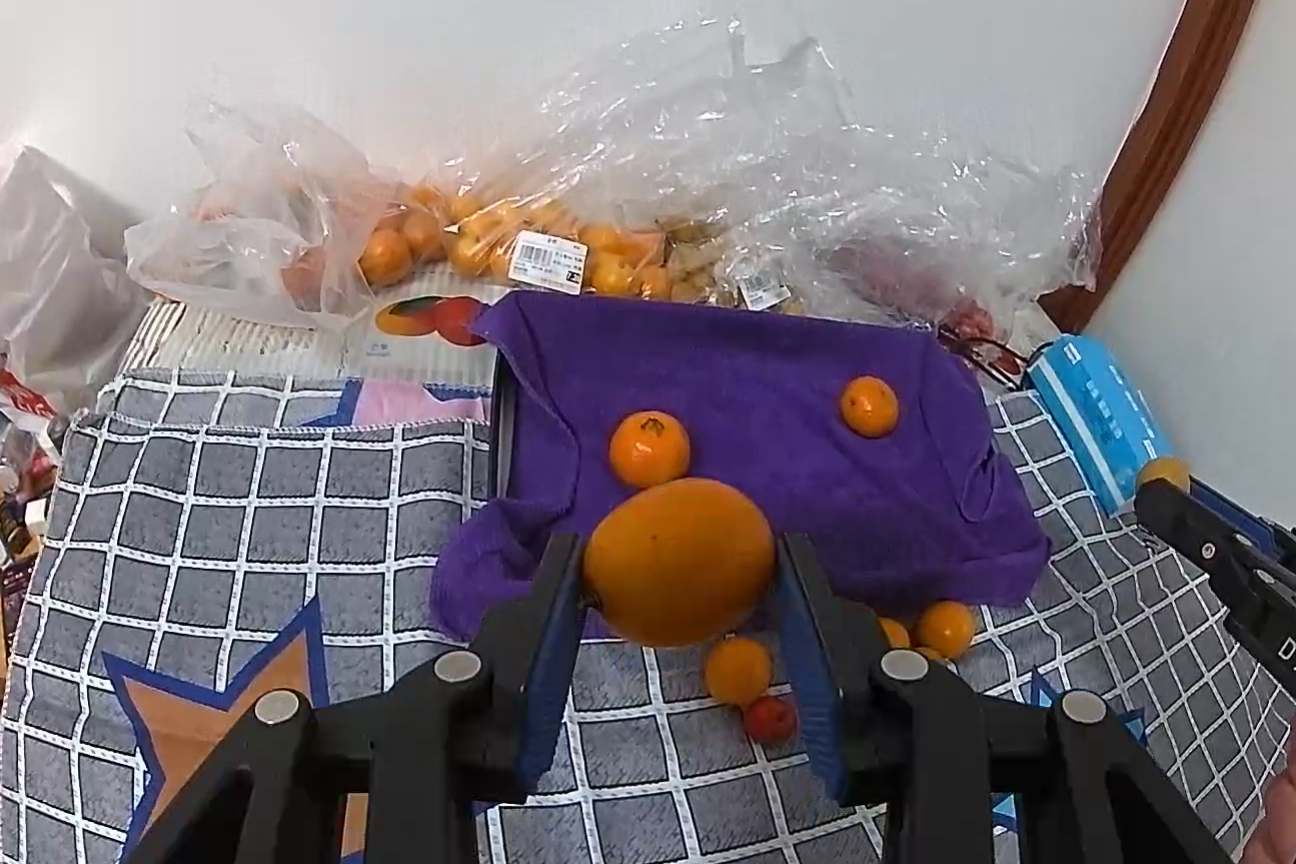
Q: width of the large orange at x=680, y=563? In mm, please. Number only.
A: 35
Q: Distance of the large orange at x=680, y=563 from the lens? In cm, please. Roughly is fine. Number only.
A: 10
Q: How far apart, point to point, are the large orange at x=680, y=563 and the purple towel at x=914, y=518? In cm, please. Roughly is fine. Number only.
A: 31
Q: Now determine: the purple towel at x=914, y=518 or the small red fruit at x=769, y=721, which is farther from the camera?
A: purple towel
